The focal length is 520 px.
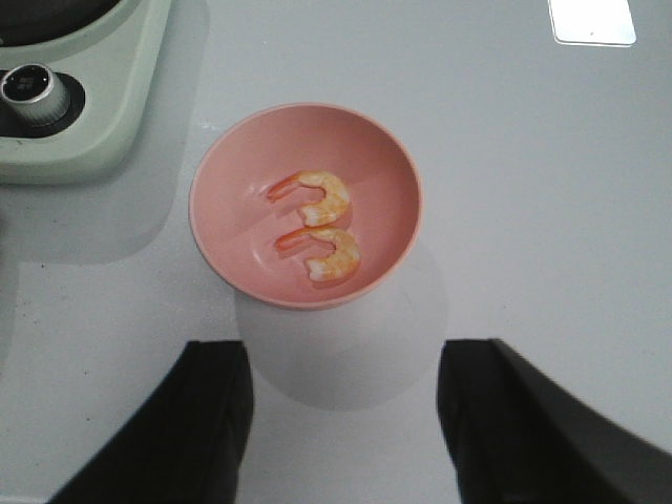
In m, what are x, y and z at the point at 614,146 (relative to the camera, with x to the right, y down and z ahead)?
(0.209, -0.069, 0.387)

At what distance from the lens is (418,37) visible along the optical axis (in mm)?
429

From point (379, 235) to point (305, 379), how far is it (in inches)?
3.96

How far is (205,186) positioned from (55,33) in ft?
0.496

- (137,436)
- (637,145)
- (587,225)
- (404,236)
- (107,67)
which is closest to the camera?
(137,436)

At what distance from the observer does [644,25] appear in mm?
436

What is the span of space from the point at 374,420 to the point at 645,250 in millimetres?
217

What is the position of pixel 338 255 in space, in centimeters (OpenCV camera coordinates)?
(0.4, 1.0, 33.2)

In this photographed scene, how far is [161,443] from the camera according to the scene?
0.083 m

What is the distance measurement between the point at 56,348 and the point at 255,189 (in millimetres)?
158

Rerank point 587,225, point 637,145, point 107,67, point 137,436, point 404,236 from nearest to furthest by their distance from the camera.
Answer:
point 137,436 < point 404,236 < point 107,67 < point 587,225 < point 637,145

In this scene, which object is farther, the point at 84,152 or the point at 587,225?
the point at 587,225

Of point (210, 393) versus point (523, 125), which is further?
point (523, 125)

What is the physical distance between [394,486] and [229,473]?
228 mm

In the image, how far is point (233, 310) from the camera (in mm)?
334

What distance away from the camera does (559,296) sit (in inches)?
13.34

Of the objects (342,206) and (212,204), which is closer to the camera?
(212,204)

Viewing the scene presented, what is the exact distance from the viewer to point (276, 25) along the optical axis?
43.2 centimetres

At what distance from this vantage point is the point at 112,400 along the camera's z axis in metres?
0.310

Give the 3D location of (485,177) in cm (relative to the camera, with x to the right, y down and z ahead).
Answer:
(11.0, -4.5, 37.4)

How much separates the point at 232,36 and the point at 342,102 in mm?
111

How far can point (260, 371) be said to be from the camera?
0.318 meters

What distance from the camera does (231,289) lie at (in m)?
0.340
